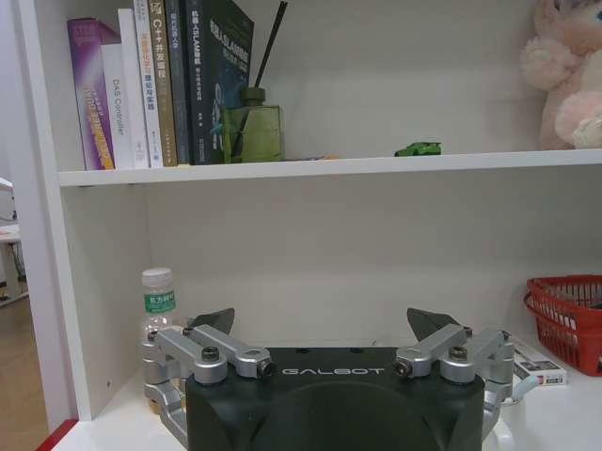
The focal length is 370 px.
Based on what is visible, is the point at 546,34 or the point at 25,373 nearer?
the point at 546,34

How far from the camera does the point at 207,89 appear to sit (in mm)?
508

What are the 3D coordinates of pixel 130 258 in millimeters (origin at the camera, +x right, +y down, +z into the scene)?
(-302, 49, 646)

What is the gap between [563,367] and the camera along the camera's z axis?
1.980 ft

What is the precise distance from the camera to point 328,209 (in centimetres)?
70.6

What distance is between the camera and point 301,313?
73.7 centimetres

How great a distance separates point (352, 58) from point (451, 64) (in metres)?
0.18

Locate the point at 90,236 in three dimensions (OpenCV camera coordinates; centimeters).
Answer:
(-30.6, 0.8, 53.2)

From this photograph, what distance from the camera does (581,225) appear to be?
69.9 centimetres

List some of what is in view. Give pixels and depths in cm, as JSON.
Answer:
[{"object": "small bottle", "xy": [161, 299], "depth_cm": 51.7}, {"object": "green diffuser bottle", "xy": [252, 127], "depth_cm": 56.6}]

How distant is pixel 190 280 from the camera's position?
2.409 ft

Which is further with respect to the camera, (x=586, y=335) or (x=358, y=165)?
(x=586, y=335)

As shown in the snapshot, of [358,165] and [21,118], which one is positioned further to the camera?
[21,118]

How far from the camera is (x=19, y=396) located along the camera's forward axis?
194.2 cm

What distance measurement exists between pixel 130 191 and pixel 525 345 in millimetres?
743

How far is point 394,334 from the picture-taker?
2.417 feet

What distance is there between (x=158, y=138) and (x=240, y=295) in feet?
1.15

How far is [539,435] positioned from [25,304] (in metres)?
4.07
